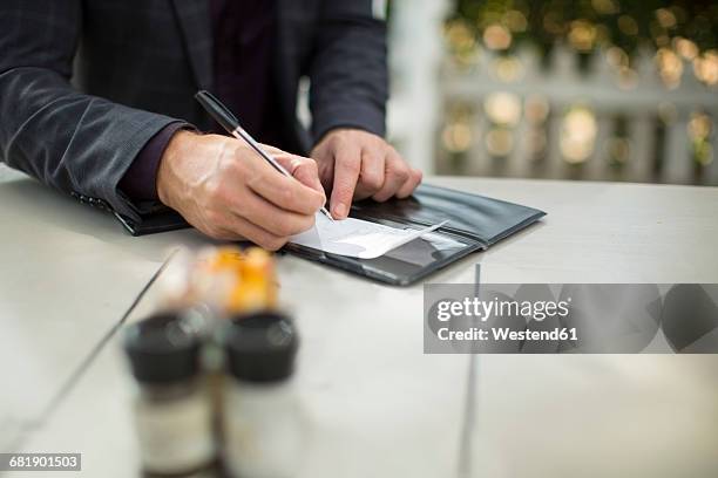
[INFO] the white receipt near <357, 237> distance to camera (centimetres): 73
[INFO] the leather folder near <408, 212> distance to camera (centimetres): 79
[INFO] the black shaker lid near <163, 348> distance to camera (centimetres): 47
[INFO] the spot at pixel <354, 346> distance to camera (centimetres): 60
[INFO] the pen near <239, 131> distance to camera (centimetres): 72
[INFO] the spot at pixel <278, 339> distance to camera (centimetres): 48
